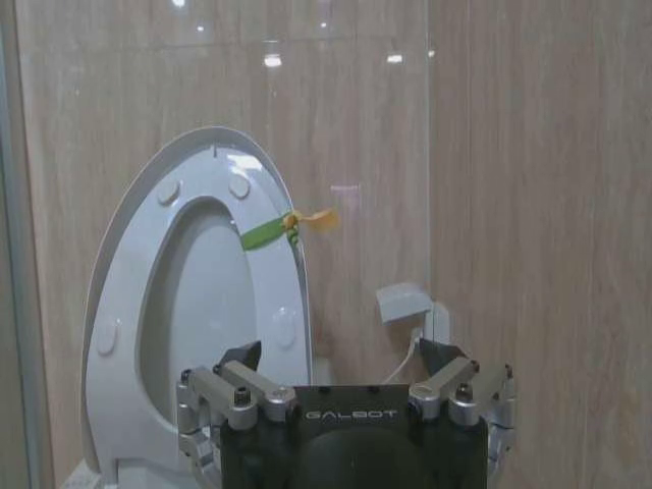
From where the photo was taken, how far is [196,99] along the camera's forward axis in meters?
0.852

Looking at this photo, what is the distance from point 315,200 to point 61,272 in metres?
0.692

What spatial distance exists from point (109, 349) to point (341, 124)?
2.049 ft

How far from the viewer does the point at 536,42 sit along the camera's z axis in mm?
407

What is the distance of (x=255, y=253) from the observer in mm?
557

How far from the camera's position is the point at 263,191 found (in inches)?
22.88

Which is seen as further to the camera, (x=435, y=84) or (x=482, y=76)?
(x=435, y=84)

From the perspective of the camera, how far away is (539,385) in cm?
40.0

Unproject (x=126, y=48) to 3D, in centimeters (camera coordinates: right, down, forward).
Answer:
(-50.9, -38.3, 83.8)

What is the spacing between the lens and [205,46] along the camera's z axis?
83.8cm

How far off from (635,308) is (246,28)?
33.81 inches

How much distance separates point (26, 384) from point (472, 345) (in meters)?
1.103

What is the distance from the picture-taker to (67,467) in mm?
863

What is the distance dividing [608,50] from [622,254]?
0.143 meters

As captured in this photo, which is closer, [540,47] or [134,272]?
[540,47]

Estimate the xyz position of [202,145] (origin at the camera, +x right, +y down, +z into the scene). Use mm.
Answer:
(-240, -150, 637)

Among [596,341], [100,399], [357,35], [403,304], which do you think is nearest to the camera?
[596,341]

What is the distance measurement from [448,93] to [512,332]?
0.415m

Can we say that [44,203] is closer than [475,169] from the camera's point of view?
No

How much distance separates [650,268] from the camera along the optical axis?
0.856ft

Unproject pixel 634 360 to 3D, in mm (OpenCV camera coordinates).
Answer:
(259, 71, 274)

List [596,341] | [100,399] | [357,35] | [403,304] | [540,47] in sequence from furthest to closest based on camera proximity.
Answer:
[357,35], [403,304], [100,399], [540,47], [596,341]

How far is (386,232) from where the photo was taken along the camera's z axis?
2.839 feet
